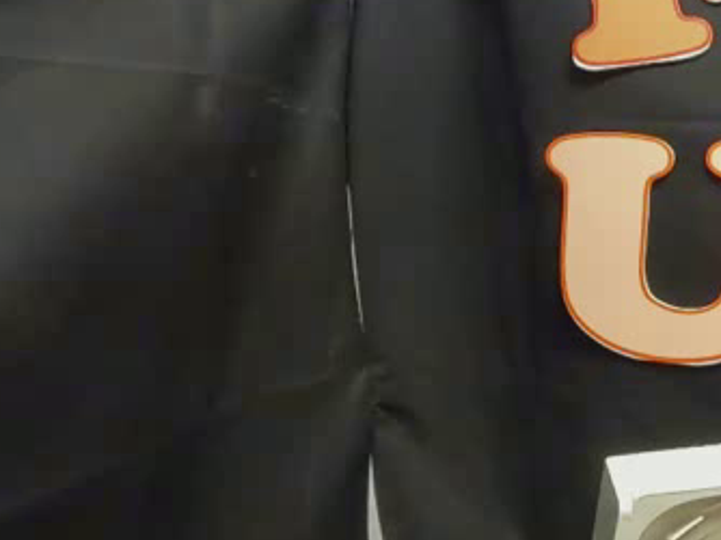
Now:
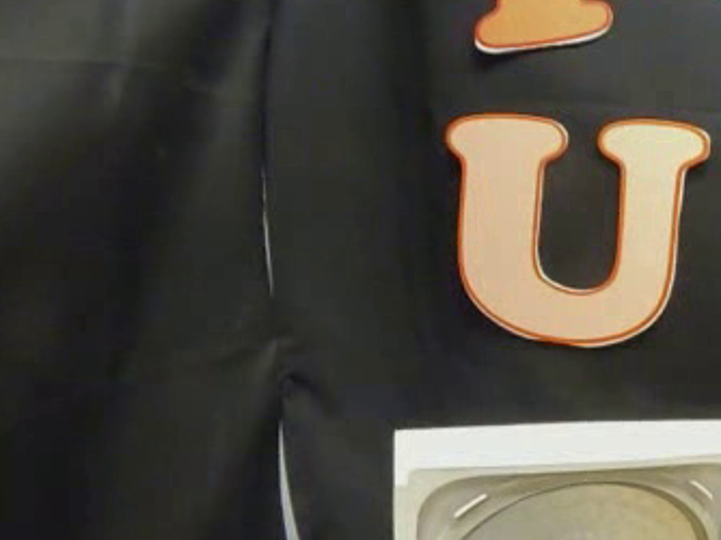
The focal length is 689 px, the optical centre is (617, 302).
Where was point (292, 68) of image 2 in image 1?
[376, 85]
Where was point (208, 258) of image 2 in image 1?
[299, 282]
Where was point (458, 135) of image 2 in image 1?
[559, 153]
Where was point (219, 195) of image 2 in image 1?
[307, 217]
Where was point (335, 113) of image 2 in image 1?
[425, 132]
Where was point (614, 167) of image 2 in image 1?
out of view
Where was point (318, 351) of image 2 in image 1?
[410, 378]
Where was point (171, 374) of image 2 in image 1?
[266, 404]
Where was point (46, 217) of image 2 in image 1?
[135, 239]
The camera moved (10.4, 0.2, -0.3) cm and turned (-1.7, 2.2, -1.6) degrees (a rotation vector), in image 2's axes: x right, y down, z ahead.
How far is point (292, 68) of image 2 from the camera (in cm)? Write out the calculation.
In image 1: (376, 85)
Lens distortion: too large to triangulate
Estimated depth ≈ 84.6 cm
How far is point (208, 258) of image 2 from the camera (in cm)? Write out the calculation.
In image 1: (299, 282)
Lens distortion: too large to triangulate
Estimated depth ≈ 77.1 cm
